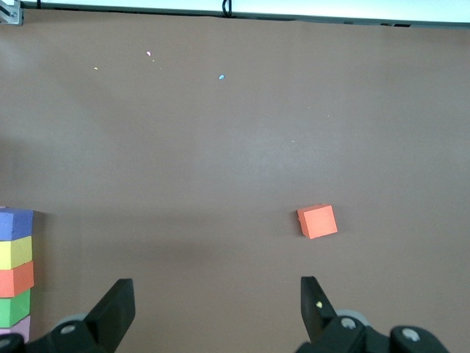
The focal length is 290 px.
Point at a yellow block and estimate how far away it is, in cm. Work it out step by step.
Position in the image: (17, 251)
Edge pixels: (13, 240), (18, 266)
Size in the image = √((18 - 13)² + (266 - 240)²) = 26 px
Actual size ≈ 5.7 cm
Distance = focal length × actual size / size in the image = 290 × 5.7 / 26 = 63.6 cm
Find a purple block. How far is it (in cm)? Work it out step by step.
Position in the image: (15, 220)
Edge pixels: (16, 209), (16, 239)
Size in the image = 239 - 209 = 30 px
Actual size ≈ 6.5 cm
Distance = focal length × actual size / size in the image = 290 × 6.5 / 30 = 62.8 cm
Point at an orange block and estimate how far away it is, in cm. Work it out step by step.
Position in the image: (317, 218)
Edge pixels: (313, 206), (321, 235)
Size in the image = √((321 - 313)² + (235 - 206)²) = 30 px
Actual size ≈ 6.4 cm
Distance = focal length × actual size / size in the image = 290 × 6.4 / 30 = 61.9 cm
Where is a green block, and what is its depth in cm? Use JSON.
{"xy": [13, 308], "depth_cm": 60.0}
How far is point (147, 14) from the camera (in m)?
0.653
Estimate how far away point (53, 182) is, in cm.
65.1
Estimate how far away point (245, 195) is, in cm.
66.2
